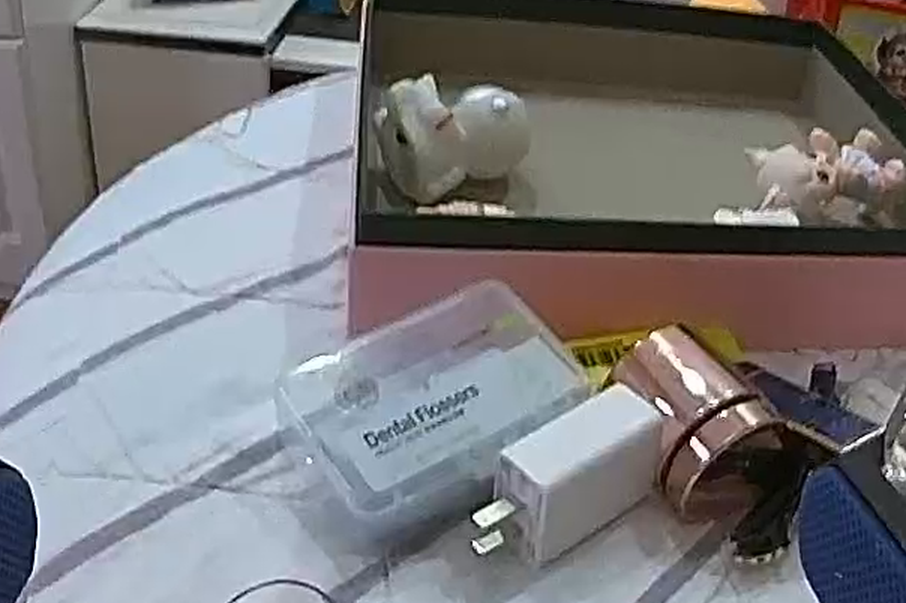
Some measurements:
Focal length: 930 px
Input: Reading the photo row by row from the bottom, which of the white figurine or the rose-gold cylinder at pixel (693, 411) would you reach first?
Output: the rose-gold cylinder
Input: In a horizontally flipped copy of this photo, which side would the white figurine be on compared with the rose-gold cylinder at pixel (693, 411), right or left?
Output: right
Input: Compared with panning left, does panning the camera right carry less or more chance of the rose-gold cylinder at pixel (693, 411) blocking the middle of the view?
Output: more
